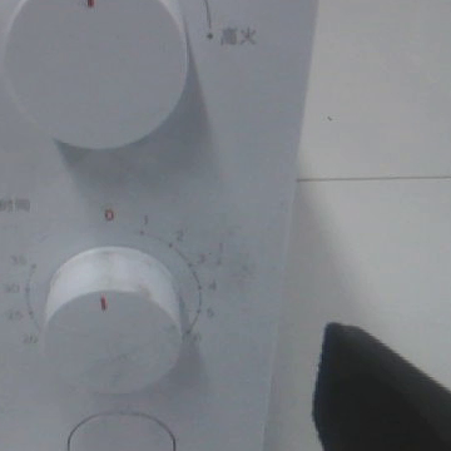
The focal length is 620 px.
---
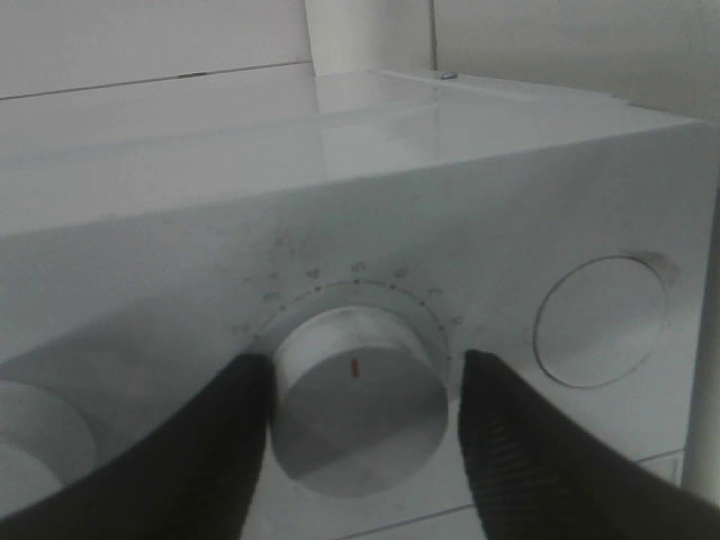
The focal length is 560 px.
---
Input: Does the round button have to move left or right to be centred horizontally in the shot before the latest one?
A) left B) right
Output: B
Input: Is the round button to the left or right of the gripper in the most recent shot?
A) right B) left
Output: A
